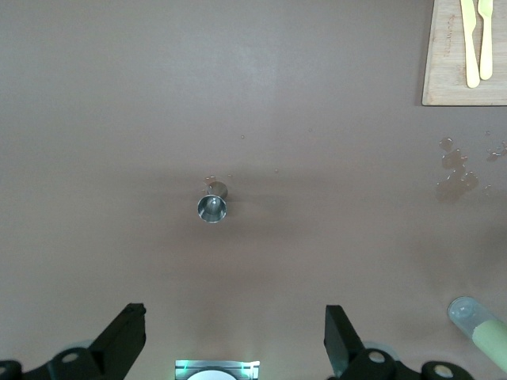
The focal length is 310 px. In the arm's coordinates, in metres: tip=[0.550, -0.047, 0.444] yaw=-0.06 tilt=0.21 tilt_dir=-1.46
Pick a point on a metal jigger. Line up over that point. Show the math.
Metal jigger: at (211, 206)
Spot straight below the gripper: (241, 158)
Offset right in the image ≈ -0.056 m
Offset up in the image ≈ -0.072 m
Image right, in the arm's axes = (cos(yaw), sin(yaw)) = (cos(-0.06), sin(-0.06)) = (0.998, -0.060)
Image up, in the arm's axes = (-sin(yaw), cos(yaw)) = (0.060, 0.998)
Move = offset right × image right + offset up × image up = -0.056 × (0.998, -0.060) + (-0.072) × (0.060, 0.998) = (-0.060, -0.068) m
Target = tip + move = (0.550, -0.047) + (-0.060, -0.068) = (0.490, -0.115) m
Distance to move = √((-0.060)² + (-0.068)²) = 0.091 m
Already lined up (within 0.02 m)? 0.091 ≥ 0.02, so no
